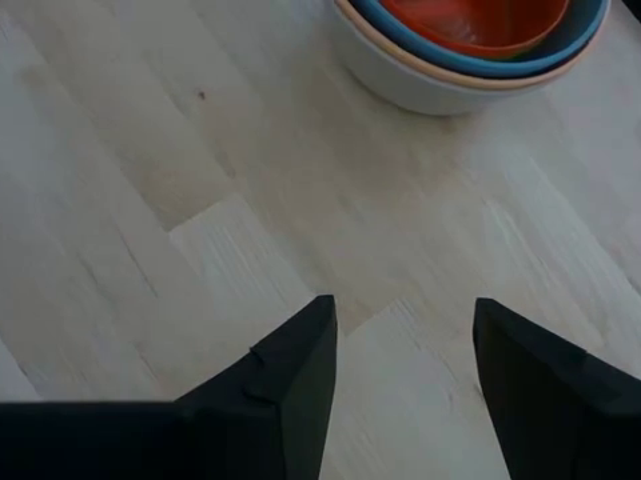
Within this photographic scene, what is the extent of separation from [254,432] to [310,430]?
0.094ft

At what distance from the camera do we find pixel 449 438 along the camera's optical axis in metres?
0.221

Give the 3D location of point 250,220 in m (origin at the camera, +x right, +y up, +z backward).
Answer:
(-0.037, 0.010, -0.239)

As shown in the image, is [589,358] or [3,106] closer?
[589,358]

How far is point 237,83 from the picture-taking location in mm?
260

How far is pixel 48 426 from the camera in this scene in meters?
0.040

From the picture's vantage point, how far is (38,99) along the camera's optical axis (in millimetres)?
241

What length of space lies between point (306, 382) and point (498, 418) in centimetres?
4.2

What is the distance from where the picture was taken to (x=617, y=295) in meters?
0.262

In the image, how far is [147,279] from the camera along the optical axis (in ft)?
0.734

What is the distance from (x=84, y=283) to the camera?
8.64 inches

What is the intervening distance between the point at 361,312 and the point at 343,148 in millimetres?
98

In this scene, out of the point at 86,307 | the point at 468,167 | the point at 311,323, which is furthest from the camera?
the point at 468,167

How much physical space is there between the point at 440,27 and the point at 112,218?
0.228 meters

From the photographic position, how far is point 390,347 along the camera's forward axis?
231mm

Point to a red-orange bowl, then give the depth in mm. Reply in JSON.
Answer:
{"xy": [477, 20], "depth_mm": 278}

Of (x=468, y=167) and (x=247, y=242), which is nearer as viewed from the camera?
(x=247, y=242)

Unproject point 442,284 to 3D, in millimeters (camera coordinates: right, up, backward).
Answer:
(71, -26, -245)
